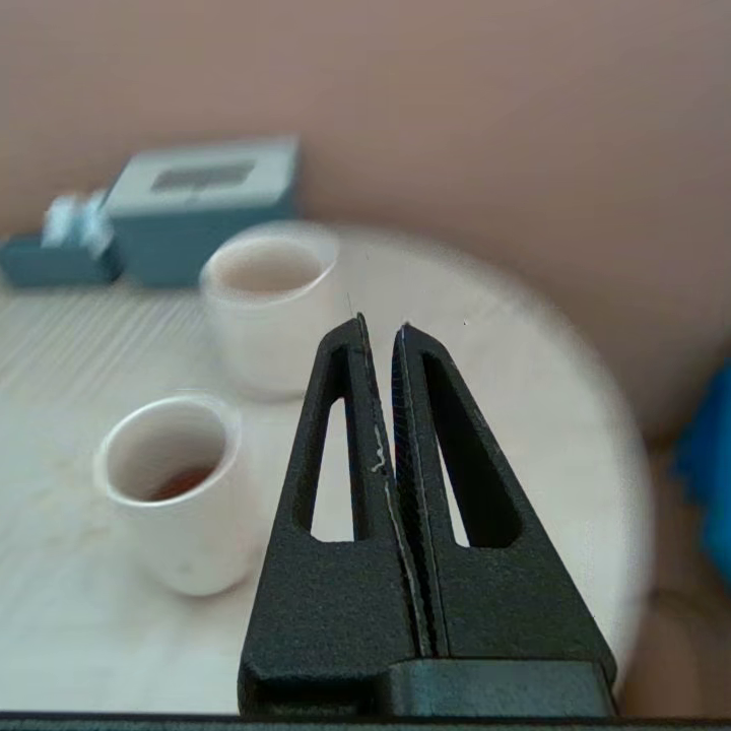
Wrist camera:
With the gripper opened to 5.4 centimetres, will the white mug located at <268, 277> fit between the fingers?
No
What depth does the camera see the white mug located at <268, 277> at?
51.4 centimetres
